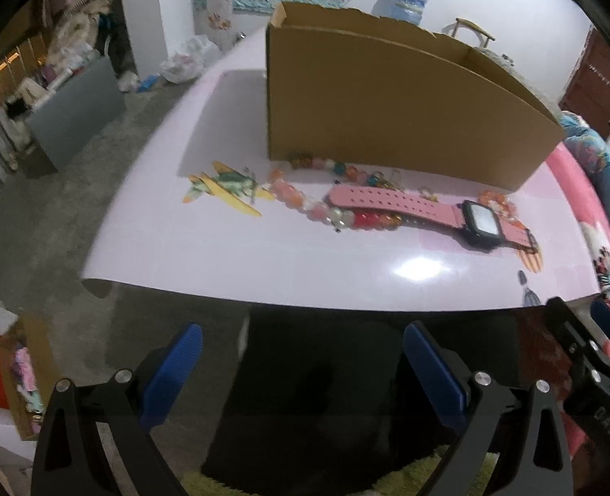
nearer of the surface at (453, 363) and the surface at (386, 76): The surface at (453, 363)
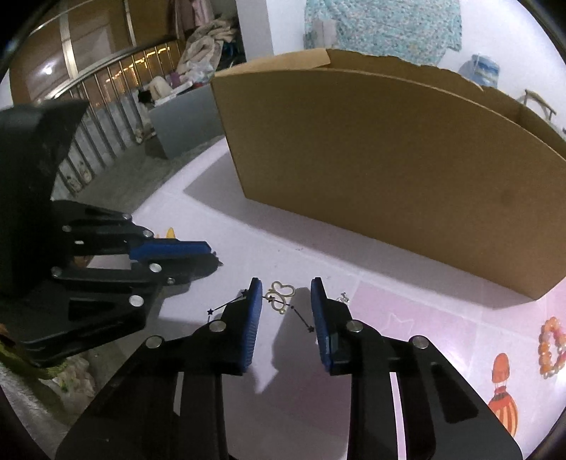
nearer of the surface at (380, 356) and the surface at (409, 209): The surface at (380, 356)
